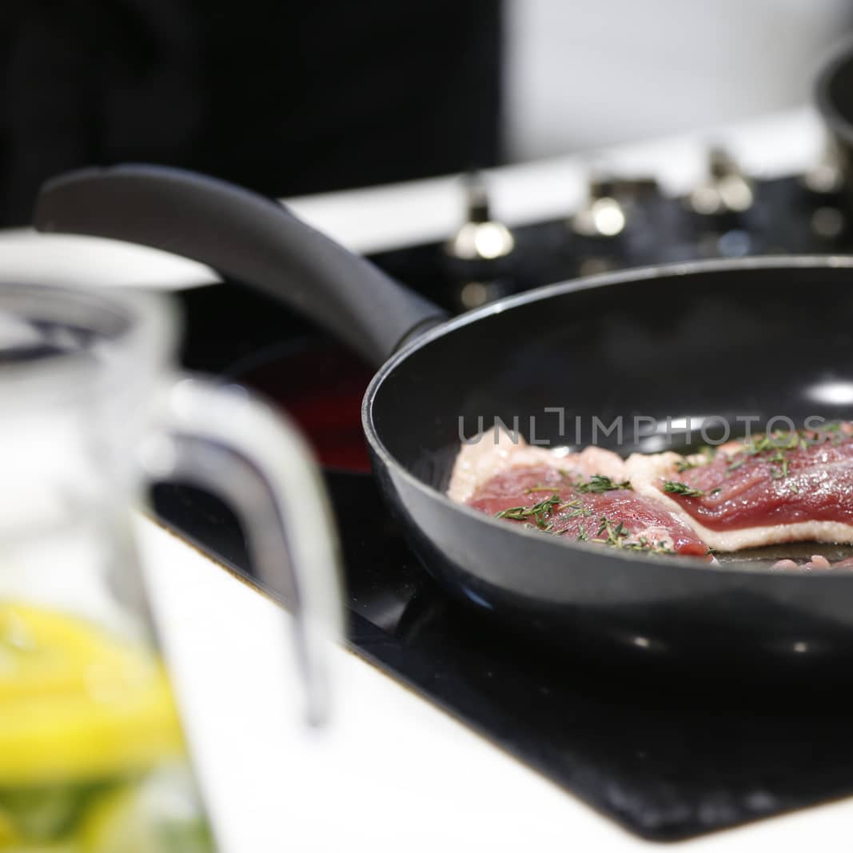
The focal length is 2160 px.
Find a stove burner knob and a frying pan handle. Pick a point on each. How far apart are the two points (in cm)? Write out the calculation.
Stove burner knob: pixel (480, 229), depth ≈ 88.3 cm
Frying pan handle: pixel (238, 245), depth ≈ 72.8 cm
Difference in the image plane ≈ 7.3 cm
Depth difference = 88.3 − 72.8 = 15.5 cm
Total distance = √(difference in the image plane² + depth difference²) = √(7.3² + 15.5²) = 17.1 cm
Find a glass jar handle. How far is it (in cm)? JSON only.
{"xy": [261, 504], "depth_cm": 49.0}
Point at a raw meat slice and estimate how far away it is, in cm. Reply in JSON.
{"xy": [850, 481], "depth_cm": 69.4}
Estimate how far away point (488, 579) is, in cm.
60.0
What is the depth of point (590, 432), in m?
0.758
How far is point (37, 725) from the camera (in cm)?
45.9
